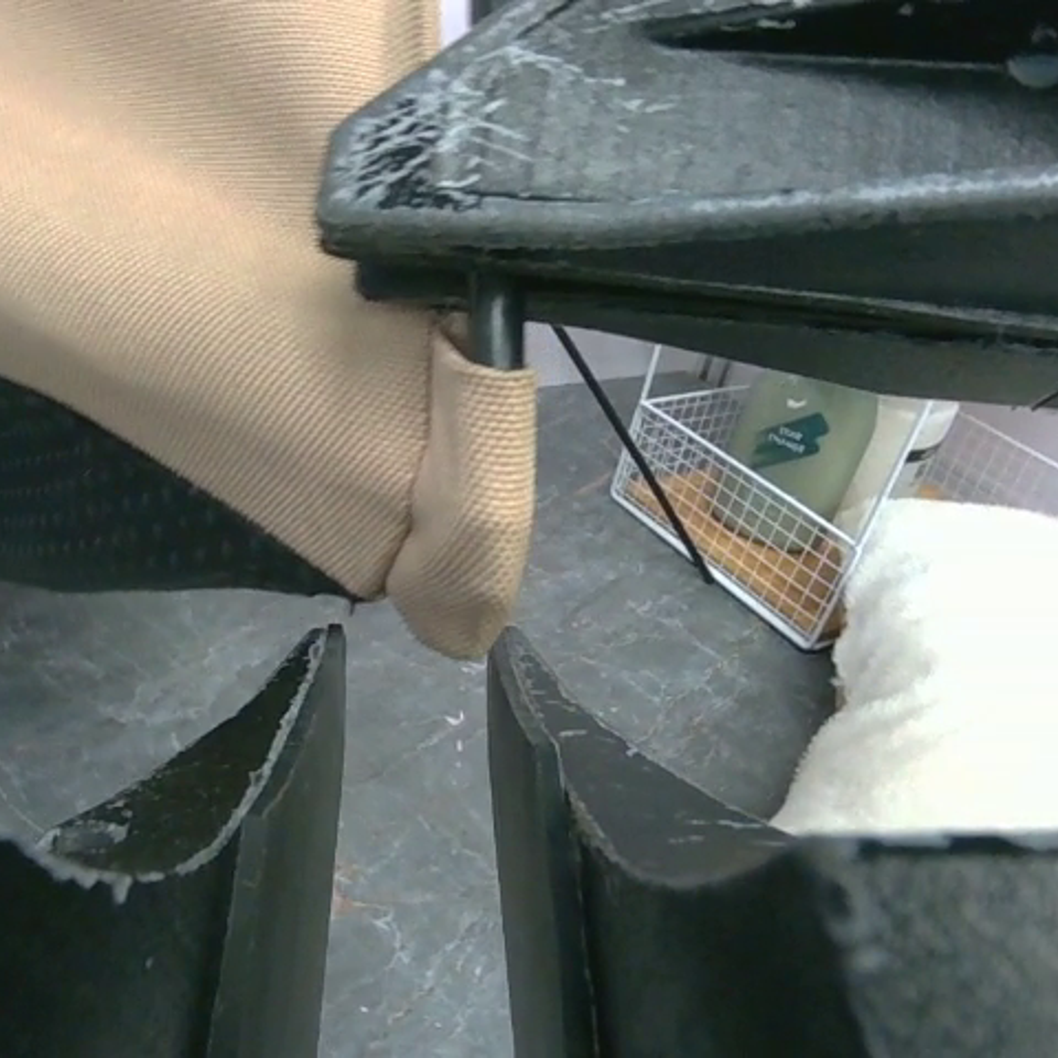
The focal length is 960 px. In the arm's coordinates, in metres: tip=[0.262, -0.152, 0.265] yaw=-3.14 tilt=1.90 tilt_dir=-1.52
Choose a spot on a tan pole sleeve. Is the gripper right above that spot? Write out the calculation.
Tan pole sleeve: at (461, 505)
Spot straight below the gripper: below the image
Error right in the image ≈ -0.001 m
Error up in the image ≈ -0.034 m (measured parallel to the ground, though from here the point appears above the landing spot)
Image right, in the arm's axes = (cos(yaw), sin(yaw)) = (cos(-3.14), sin(-3.14)) = (-1.000, -0.002)
Image up, in the arm's axes = (-sin(yaw), cos(yaw)) = (0.002, -1.000)
Move = error right × image right + error up × image up = -0.001 × (-1.000, -0.002) + (-0.034) × (0.002, -1.000) = (0.001, 0.034) m
New position = tip + move = (0.262, -0.152) + (0.001, 0.034) = (0.263, -0.118) m
Length of the move = √(0.001² + 0.034²) = 0.034 m
Lined up (within 0.02 m)? 0.034 ≥ 0.02, so no
